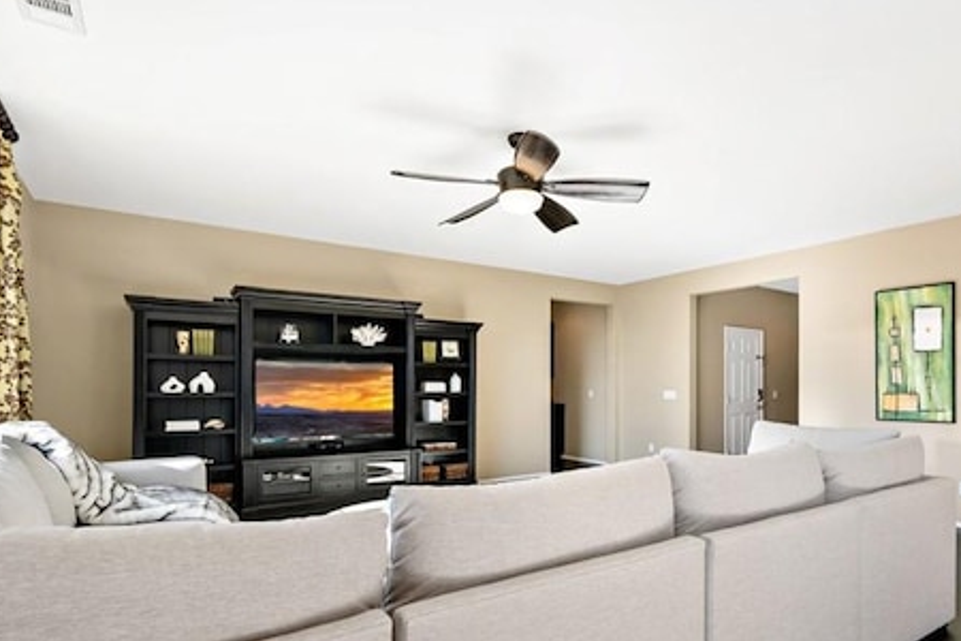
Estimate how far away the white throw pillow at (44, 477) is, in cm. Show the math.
Opposite edges: (18, 440), (70, 527)
Actual size ≈ 34.7 cm
Size in the image = √((70 - 18)² + (527 - 440)²) = 101 px
Focal length ≈ 570 px
Depth = focal length × actual size / size in the image = 570 × 34.7 / 101 = 195.8 cm
